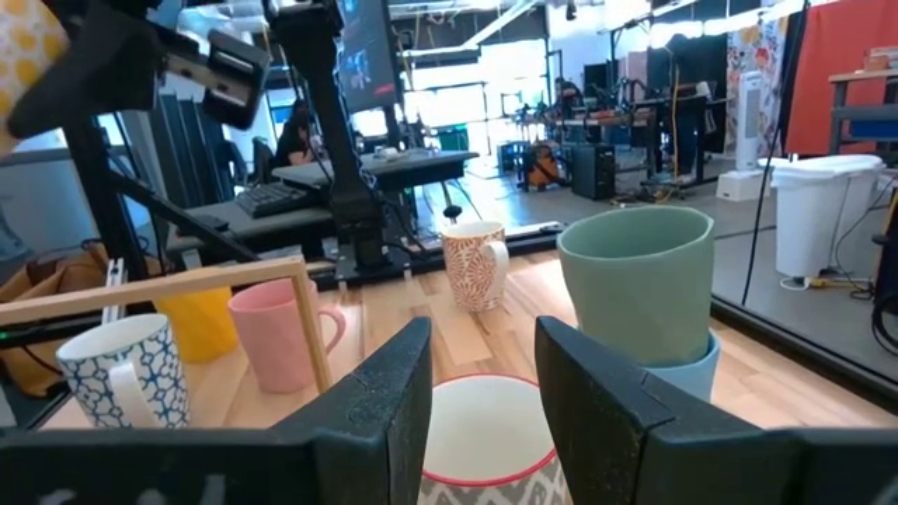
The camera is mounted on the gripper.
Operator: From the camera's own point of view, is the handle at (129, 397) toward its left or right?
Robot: left
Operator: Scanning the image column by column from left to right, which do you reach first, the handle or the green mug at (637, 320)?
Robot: the handle
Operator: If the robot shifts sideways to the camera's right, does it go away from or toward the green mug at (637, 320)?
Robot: toward
